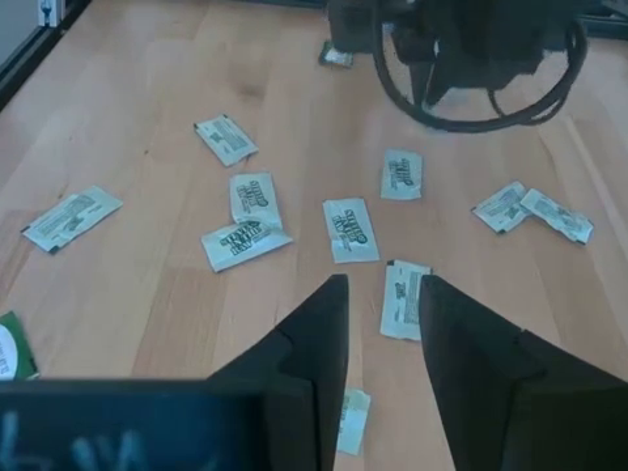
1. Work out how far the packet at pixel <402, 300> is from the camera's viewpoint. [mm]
299 mm
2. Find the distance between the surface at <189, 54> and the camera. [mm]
478 mm
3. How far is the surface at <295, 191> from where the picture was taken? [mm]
360 mm
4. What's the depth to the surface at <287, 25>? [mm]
527 mm
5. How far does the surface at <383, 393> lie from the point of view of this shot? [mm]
261 mm
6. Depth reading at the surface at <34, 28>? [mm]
499 mm
